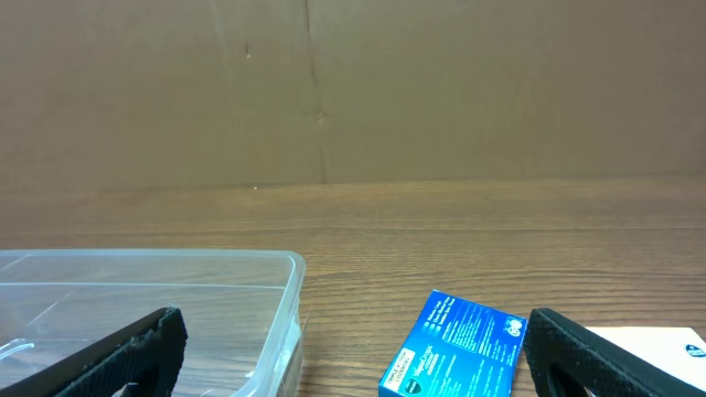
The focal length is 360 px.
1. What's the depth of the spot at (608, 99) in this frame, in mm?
537 millimetres.
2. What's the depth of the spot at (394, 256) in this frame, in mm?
432 millimetres.
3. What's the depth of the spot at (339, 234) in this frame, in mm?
486 millimetres.
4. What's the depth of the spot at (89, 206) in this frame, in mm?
626 millimetres.
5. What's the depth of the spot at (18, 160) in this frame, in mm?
680 millimetres.
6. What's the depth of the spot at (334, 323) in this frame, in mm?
341 millimetres.
